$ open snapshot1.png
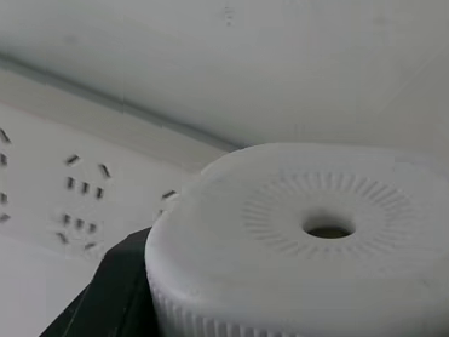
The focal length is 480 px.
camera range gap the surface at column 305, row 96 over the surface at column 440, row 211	4.5 inches
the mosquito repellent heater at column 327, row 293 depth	2.4 inches
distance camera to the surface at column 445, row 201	3.1 inches
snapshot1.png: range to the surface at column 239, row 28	7.0 inches
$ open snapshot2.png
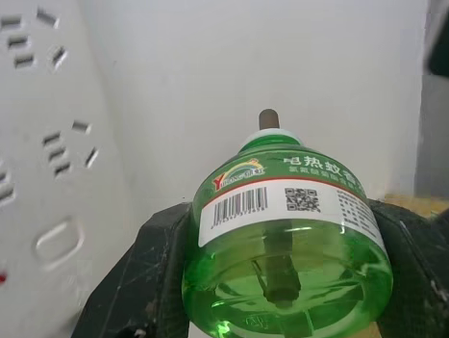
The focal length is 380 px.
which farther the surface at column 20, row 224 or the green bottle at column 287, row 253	the surface at column 20, row 224
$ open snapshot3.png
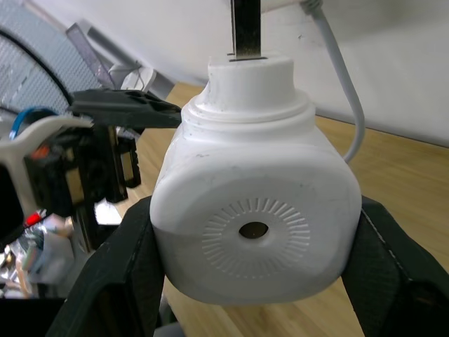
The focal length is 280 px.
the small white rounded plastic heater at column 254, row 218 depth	2.9 inches
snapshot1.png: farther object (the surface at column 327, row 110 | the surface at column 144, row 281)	the surface at column 327, row 110
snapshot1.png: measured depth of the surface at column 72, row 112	7.9 inches
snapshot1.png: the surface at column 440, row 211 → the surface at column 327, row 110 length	4.8 inches
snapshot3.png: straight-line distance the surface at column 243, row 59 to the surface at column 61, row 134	5.0 inches
